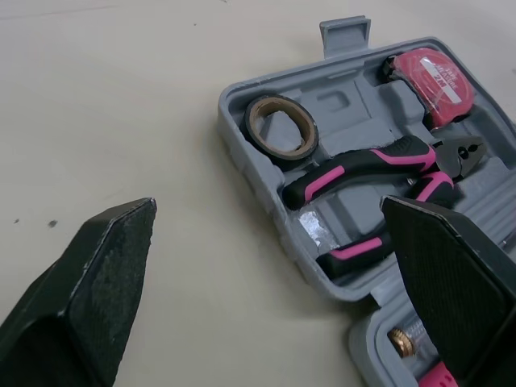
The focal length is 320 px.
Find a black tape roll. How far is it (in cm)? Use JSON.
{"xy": [269, 104], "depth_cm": 17.8}
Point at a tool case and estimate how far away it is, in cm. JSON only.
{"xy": [359, 110], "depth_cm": 20.3}
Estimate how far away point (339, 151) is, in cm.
17.9
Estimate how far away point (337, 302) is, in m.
0.151
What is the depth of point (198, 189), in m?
0.162
